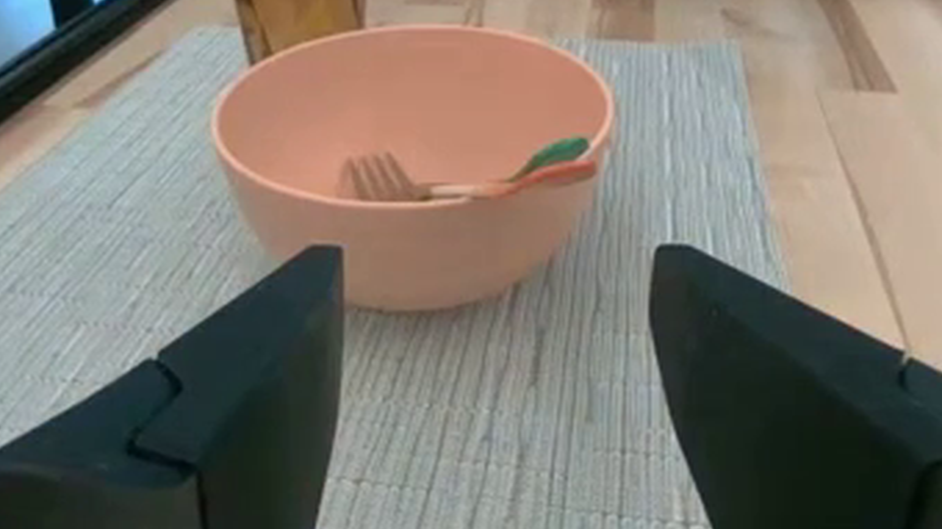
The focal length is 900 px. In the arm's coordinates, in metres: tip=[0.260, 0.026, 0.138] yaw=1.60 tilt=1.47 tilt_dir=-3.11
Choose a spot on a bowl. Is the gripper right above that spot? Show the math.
Bowl: at (455, 98)
Where the gripper would land: below the image
Gap right in the image ~ -0.004 m
Gap up in the image ~ 0.271 m
Image right, in the arm's axes = (cos(yaw), sin(yaw)) = (cos(1.60), sin(1.60)) = (-0.029, 1.000)
Image up, in the arm's axes = (-sin(yaw), cos(yaw)) = (-1.000, -0.029)
Move = gap right * image right + gap up * image up = -0.004 * (-0.029, 1.000) + 0.271 * (-1.000, -0.029) = (-0.271, -0.012) m
Target = tip + move = (0.260, 0.026) + (-0.271, -0.012) = (-0.011, 0.014) m
Distance to move = sqrt((-0.271)**2 + (-0.012)**2) = 0.271 m
Lined up (within 0.02 m)? 0.271 >= 0.02, so no
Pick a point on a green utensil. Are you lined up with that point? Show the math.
Green utensil: at (566, 150)
Where the gripper would land: below the image
Gap right in the image ~ 0.031 m
Gap up in the image ~ 0.181 m
Image right, in the arm's axes = (cos(yaw), sin(yaw)) = (cos(1.60), sin(1.60)) = (-0.029, 1.000)
Image up, in the arm's axes = (-sin(yaw), cos(yaw)) = (-1.000, -0.029)
Move = gap right * image right + gap up * image up = 0.031 * (-0.029, 1.000) + 0.181 * (-1.000, -0.029) = (-0.182, 0.026) m
Target = tip + move = (0.260, 0.026) + (-0.182, 0.026) = (0.078, 0.052) m
Distance to move = sqrt((-0.182)**2 + 0.026**2) = 0.184 m
Lined up (within 0.02 m)? 0.184 >= 0.02, so no
